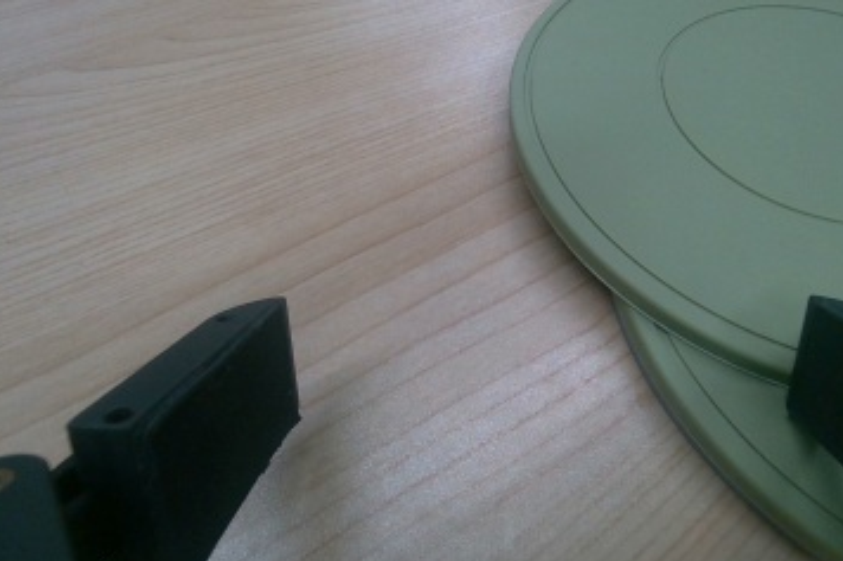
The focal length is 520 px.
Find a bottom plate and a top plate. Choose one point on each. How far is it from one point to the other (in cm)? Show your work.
Bottom plate: at (723, 403), depth ≈ 9.9 cm
Top plate: at (751, 138), depth ≈ 12.8 cm
Difference in the image plane ≈ 6.3 cm
Depth difference = 12.8 - 9.9 = 2.9 cm
Straight-line distance = sqrt(difference in the image plane^2 + depth difference^2) = sqrt(6.3^2 + 2.9^2) = 6.9 cm
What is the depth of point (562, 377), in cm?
11.3
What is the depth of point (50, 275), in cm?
12.3
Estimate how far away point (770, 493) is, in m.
0.092
